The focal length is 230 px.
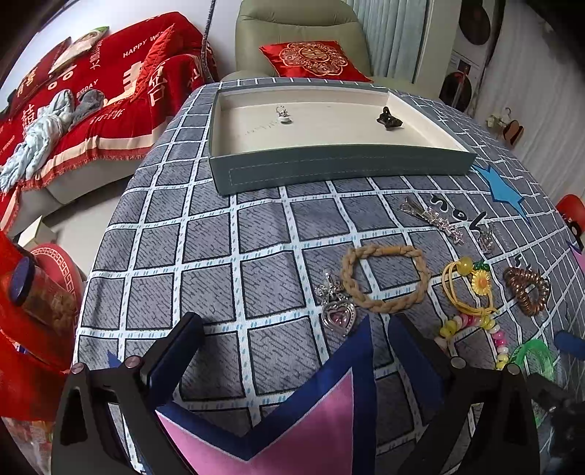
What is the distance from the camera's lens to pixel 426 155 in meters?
0.18

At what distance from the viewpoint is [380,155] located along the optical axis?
169mm

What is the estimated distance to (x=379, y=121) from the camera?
0.27m

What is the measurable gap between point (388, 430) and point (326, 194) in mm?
164

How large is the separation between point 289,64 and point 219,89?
2.418ft

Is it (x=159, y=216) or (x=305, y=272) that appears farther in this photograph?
(x=159, y=216)

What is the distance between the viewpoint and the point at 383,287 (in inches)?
4.99

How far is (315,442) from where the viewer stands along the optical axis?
0.08 metres

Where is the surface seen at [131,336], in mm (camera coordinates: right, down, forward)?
(-98, 52, 102)

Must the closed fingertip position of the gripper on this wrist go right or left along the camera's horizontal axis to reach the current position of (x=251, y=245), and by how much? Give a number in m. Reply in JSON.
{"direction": "left", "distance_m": 0.028}

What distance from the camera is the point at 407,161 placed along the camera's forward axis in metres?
0.18

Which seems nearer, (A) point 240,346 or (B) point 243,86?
(A) point 240,346

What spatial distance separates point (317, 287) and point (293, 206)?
65mm

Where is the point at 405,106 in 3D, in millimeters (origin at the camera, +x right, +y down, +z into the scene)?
(180, -235, 281)

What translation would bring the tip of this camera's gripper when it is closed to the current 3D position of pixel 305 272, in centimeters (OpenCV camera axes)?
(0.6, -2.2, 0.1)

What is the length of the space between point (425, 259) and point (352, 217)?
61 millimetres

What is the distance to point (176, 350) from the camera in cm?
7.9

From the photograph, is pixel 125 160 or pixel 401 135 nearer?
pixel 401 135

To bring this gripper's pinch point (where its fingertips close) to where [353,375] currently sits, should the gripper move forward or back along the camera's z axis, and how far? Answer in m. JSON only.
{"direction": "back", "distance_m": 0.033}

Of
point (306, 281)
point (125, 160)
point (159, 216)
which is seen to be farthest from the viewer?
point (125, 160)

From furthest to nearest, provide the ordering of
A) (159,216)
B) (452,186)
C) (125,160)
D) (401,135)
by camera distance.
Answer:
(125,160)
(401,135)
(452,186)
(159,216)

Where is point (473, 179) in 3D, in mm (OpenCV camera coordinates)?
(234, -92, 217)

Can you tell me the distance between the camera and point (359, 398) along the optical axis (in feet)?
0.30

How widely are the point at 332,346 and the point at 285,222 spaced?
86 mm

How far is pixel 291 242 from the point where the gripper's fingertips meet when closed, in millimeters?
42

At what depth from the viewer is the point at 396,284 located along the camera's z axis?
5.03 inches

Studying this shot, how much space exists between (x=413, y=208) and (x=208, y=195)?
0.17 meters
